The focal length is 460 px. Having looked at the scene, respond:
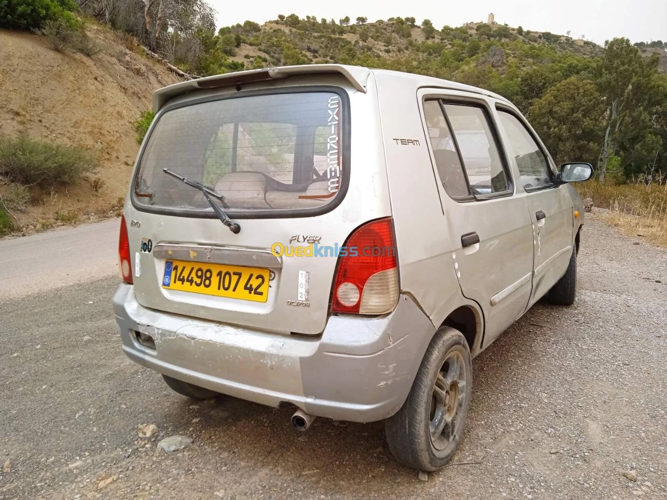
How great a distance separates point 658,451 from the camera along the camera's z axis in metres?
2.26

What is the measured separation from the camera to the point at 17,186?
10.1 meters

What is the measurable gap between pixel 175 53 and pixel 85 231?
17.6 metres

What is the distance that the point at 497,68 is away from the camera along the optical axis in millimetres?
54500

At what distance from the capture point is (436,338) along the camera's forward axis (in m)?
2.05

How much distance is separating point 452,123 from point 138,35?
24120mm

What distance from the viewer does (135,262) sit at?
2.30 metres

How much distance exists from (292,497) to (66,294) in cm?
403

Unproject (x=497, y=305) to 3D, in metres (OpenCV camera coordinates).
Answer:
(0.91, 0.31, 2.54)

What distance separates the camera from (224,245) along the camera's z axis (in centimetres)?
196

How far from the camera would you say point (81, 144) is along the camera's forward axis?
14055 millimetres

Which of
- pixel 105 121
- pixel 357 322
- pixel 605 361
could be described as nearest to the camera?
pixel 357 322

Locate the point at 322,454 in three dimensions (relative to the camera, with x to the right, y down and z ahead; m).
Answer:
(-0.06, 1.01, 2.26)

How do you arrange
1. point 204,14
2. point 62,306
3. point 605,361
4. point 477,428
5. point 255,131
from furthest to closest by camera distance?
point 204,14, point 62,306, point 605,361, point 477,428, point 255,131

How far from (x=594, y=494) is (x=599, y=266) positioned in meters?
4.53

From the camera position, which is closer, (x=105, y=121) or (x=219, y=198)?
(x=219, y=198)

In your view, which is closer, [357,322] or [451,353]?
[357,322]

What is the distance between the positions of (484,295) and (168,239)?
1.59 metres

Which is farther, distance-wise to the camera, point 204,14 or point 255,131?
point 204,14

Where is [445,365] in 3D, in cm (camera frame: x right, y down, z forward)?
(55, 57, 224)

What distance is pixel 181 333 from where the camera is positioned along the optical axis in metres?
2.04

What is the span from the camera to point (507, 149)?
290 cm

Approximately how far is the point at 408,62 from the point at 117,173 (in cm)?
4592
